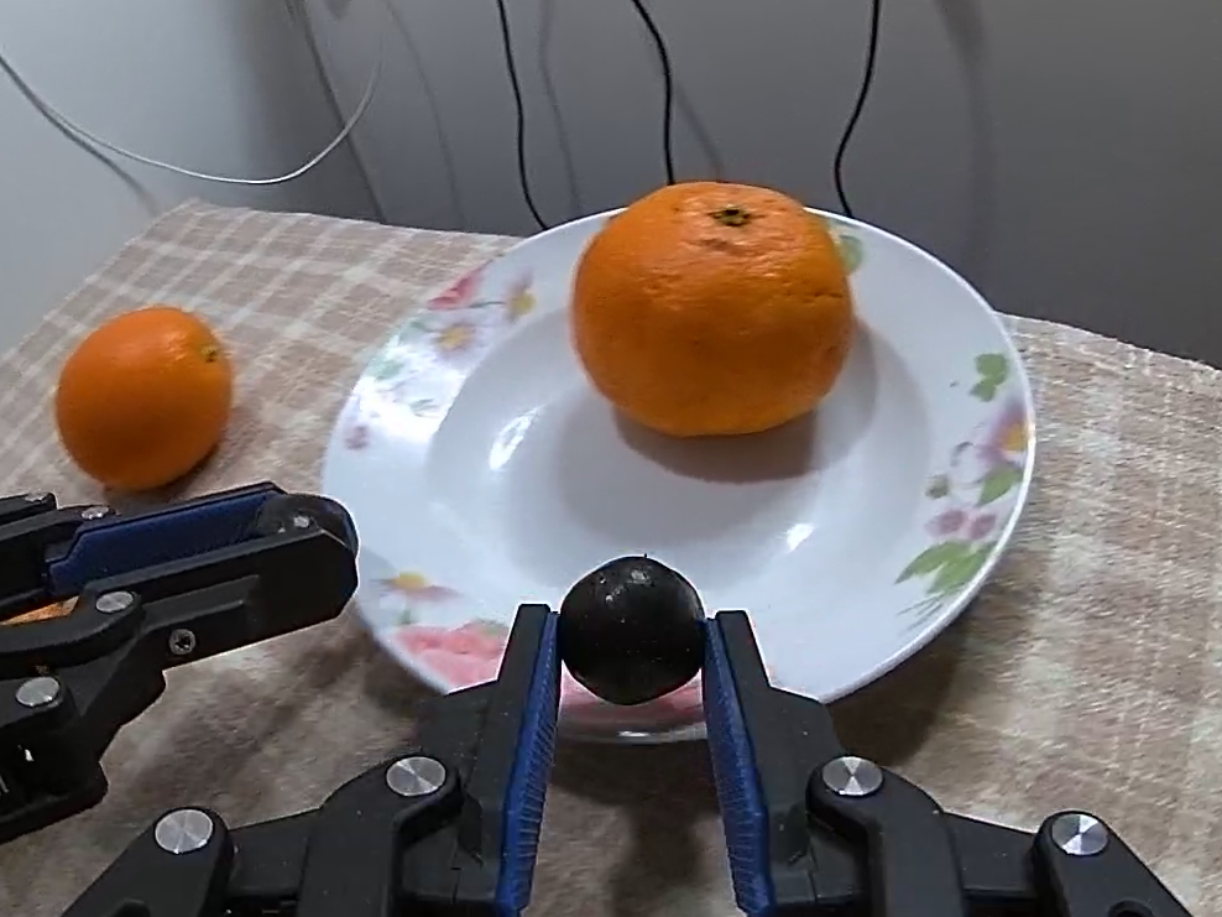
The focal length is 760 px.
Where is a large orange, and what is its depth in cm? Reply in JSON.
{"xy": [710, 307], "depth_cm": 16.9}
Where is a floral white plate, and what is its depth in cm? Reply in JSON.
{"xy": [482, 469], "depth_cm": 20.9}
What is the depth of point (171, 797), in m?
0.16
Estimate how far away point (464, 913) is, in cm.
6.3
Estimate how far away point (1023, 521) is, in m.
0.17
